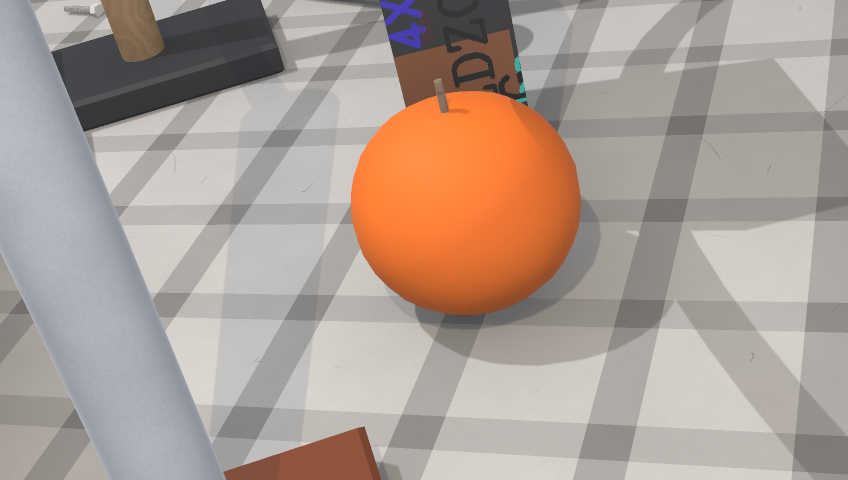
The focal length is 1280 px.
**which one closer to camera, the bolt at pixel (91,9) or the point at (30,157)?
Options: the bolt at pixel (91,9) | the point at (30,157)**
the point at (30,157)

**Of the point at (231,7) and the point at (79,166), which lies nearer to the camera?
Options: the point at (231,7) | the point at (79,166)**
the point at (79,166)

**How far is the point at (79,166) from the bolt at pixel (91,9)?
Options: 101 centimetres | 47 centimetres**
47 centimetres

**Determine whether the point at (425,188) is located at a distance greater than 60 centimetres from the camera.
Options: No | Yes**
No

